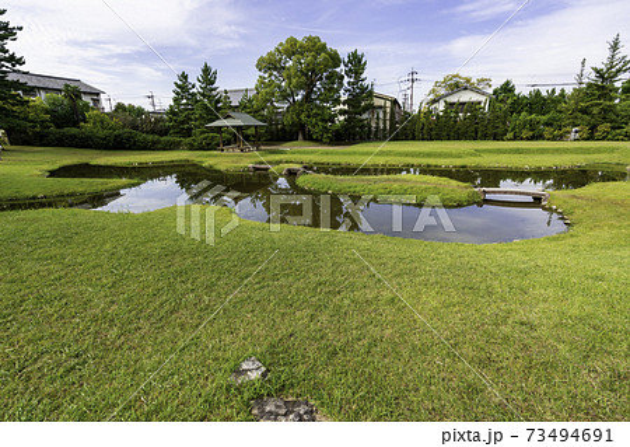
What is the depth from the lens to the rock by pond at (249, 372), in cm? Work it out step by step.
Opposite edges: (230, 378), (267, 369)
True size across the line of sight ~ 37.0 cm
Apparent size = sqrt((267 - 230)**2 + (378 - 369)**2) = 38 px
Focal length ~ 280 px
Depth = focal length * true size / apparent size = 280 * 37.0 / 38 = 272.6 cm
